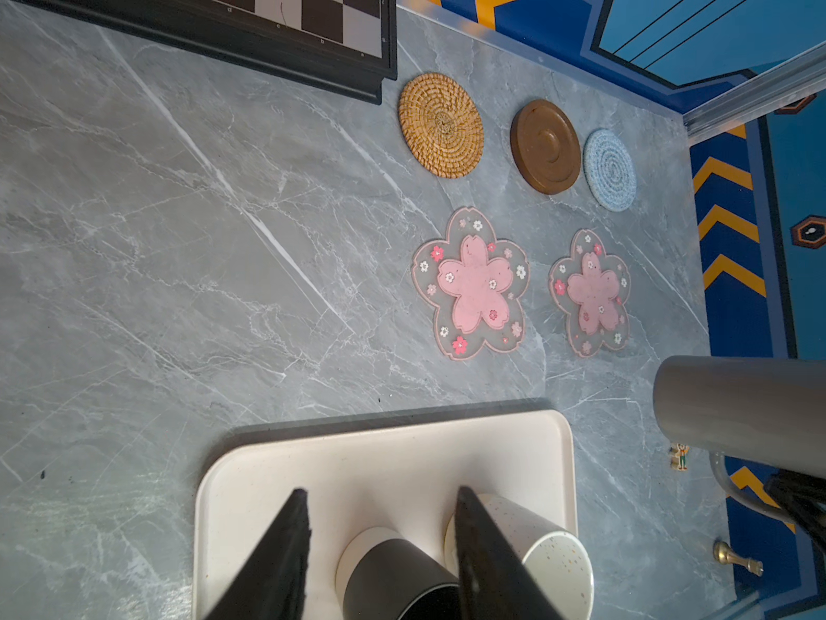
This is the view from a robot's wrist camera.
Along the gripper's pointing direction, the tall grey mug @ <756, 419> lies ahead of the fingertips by 136 mm.
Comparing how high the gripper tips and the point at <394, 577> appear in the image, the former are higher.
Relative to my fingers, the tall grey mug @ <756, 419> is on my right.
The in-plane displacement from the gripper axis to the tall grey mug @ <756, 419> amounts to 284 mm right and 101 mm down.
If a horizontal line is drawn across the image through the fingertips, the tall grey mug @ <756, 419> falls above it.
